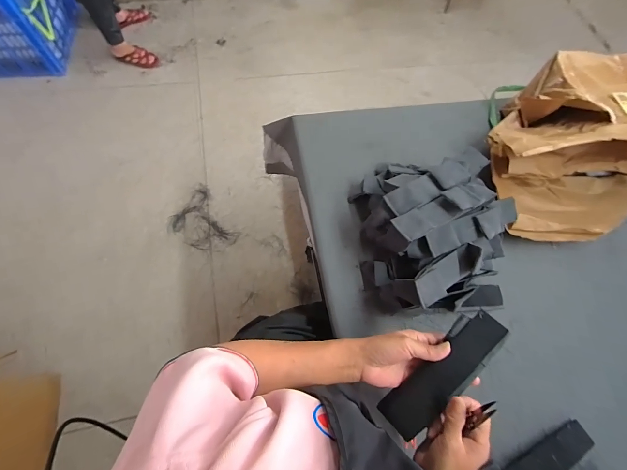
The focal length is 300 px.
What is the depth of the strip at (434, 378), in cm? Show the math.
Endpoints: (494, 319), (392, 426)
Actual size ~ 18.4 cm
Size in the image = sqrt((494 - 392)**2 + (426 - 319)**2) = 148 px
Depth = focal length * actual size / size in the image = 300 * 18.4 / 148 = 37.3 cm
